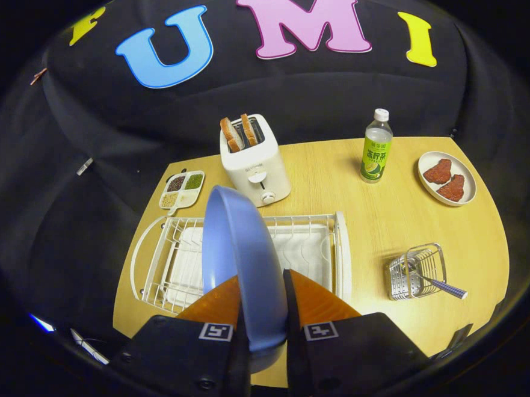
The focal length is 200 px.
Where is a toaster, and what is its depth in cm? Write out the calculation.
Location: (254, 163)
Opposite edges: (225, 170), (280, 152)
Apparent span = √((280 − 225)² + (170 − 152)²) = 58 px
Real span ≈ 11.1 cm
Distance from the camera = focal length × real span / apparent span = 200 × 11.1 / 58 = 38.3 cm
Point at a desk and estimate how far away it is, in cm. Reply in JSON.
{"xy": [398, 210], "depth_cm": 38.4}
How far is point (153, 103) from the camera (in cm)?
50.0
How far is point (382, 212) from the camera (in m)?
0.395
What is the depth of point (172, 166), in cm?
69.6
